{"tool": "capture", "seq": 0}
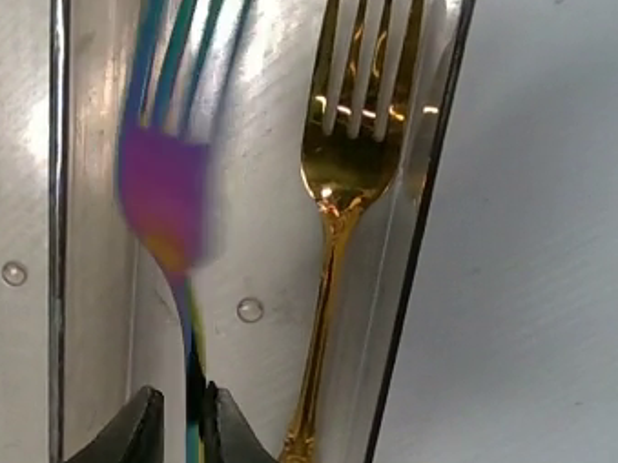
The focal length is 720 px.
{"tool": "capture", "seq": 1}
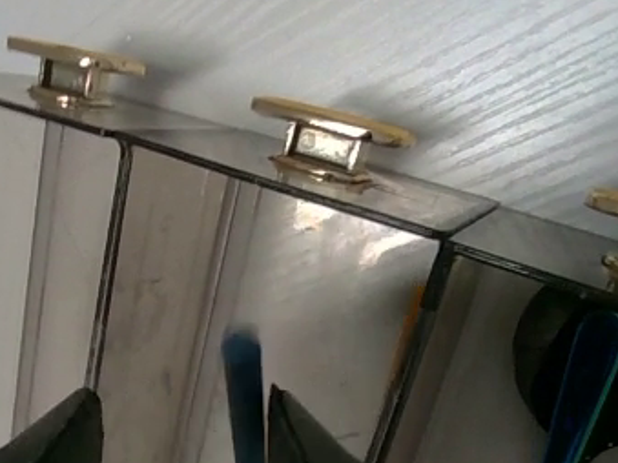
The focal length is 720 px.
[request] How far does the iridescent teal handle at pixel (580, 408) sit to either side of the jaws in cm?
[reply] right: 10.0 cm
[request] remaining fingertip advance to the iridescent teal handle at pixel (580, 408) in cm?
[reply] 1.7 cm
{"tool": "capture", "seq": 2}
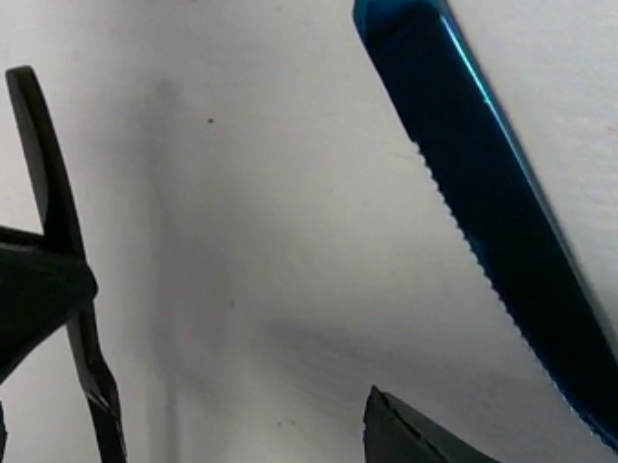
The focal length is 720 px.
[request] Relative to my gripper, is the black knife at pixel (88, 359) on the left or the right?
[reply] left
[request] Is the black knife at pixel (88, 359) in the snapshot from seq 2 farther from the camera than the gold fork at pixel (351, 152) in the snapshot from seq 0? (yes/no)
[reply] yes
